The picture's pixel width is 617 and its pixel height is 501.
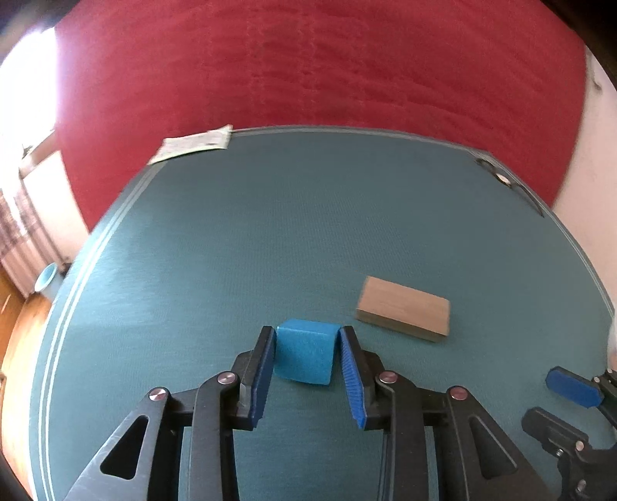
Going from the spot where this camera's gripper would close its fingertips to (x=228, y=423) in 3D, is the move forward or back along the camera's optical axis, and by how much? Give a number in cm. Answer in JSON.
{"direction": "back", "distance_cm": 6.8}

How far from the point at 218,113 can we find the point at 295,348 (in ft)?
1.596

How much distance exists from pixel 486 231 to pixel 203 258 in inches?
11.41

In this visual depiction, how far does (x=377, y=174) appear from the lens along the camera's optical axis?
0.905 ft

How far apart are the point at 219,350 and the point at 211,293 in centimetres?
4.4

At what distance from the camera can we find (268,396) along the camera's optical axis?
0.372 feet

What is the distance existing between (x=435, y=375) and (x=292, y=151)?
32.3cm

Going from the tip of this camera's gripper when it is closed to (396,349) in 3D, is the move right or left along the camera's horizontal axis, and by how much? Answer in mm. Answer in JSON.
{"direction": "right", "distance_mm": 52}

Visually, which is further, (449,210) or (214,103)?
(214,103)

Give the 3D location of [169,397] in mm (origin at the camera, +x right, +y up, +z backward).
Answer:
(-50, -45, -65)

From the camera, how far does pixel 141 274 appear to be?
165 mm

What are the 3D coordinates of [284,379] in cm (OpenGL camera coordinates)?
(-1.4, -5.9, -12.0)

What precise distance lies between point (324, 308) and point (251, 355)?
6.7cm

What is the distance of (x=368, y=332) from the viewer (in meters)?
0.140

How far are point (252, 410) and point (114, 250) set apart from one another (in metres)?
0.224

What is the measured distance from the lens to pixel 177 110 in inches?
14.21

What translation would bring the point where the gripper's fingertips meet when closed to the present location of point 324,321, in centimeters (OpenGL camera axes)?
(0.9, 0.3, -1.4)

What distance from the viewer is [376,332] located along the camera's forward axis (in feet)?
0.458

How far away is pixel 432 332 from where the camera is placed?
0.126m

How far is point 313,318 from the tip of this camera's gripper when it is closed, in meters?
0.016

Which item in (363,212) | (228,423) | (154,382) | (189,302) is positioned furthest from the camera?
(363,212)

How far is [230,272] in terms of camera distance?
16.8 centimetres

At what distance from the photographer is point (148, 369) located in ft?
0.379

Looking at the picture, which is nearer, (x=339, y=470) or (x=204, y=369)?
(x=339, y=470)

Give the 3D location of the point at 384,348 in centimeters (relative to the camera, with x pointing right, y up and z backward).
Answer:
(4.4, -4.7, -13.2)

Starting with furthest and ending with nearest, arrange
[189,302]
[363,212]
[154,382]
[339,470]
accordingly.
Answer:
1. [363,212]
2. [189,302]
3. [154,382]
4. [339,470]

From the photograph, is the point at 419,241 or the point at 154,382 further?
the point at 419,241
